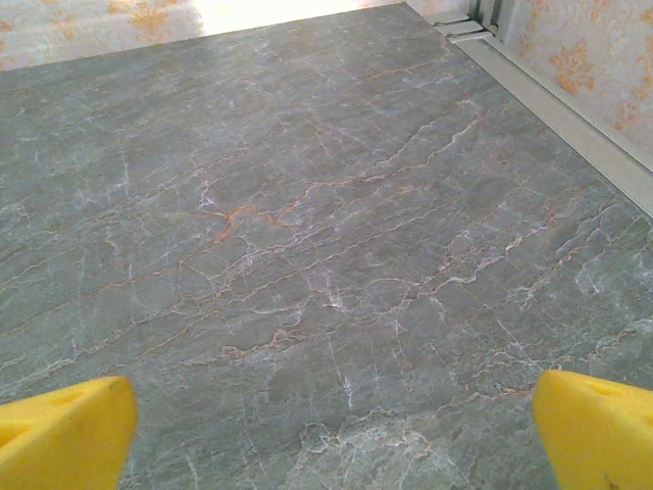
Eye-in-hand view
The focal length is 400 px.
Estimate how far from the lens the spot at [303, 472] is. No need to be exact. About 14 cm
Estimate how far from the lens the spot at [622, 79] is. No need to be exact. About 31 cm
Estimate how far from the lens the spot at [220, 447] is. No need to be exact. About 15 cm
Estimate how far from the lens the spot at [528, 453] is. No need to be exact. About 14 cm
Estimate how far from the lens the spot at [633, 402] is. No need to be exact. About 7 cm
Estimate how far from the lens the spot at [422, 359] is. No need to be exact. About 16 cm
